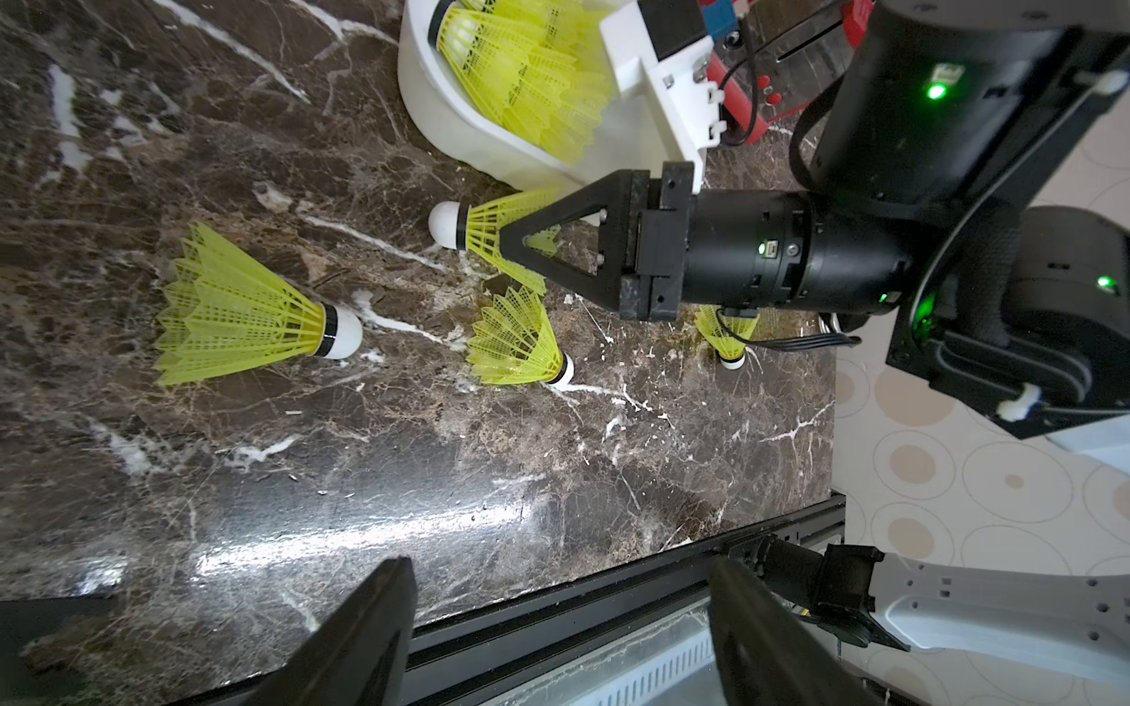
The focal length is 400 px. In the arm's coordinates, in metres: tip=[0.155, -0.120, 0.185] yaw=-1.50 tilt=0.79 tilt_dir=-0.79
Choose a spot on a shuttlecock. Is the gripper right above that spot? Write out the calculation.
Shuttlecock: at (237, 319)
Spot straight below the gripper: (377, 444)
Offset right in the image ~ -0.065 m
Offset up in the image ~ 0.064 m
Image right, in the arm's axes = (cos(yaw), sin(yaw)) = (cos(-1.50), sin(-1.50)) = (0.071, -0.997)
Image up, in the arm's axes = (-sin(yaw), cos(yaw)) = (0.997, 0.071)
Move = offset right * image right + offset up * image up = -0.065 * (0.071, -0.997) + 0.064 * (0.997, 0.071) = (0.059, 0.069) m
Target = tip + move = (0.155, -0.120) + (0.059, 0.069) = (0.214, -0.051) m
Length of the move = sqrt(0.059**2 + 0.069**2) = 0.091 m
Lined up (within 0.02 m)? 0.091 >= 0.02, so no
